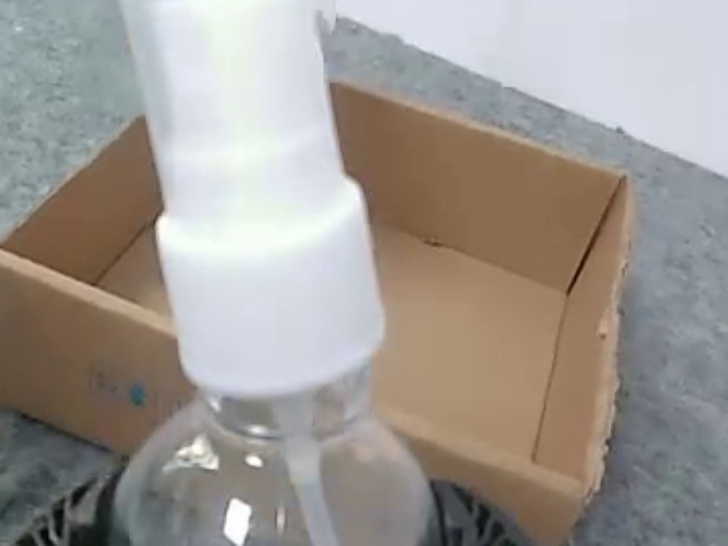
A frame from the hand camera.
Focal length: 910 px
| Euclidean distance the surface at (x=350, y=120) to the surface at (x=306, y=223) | 0.252 m |
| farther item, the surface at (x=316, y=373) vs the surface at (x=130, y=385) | The surface at (x=130, y=385) |
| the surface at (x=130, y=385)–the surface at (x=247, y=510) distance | 0.139 m |
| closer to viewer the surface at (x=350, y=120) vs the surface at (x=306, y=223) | The surface at (x=306, y=223) |
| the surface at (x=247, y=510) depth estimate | 0.103 m |
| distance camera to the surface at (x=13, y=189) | 0.332 m |
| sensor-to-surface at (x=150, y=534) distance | 0.108 m |
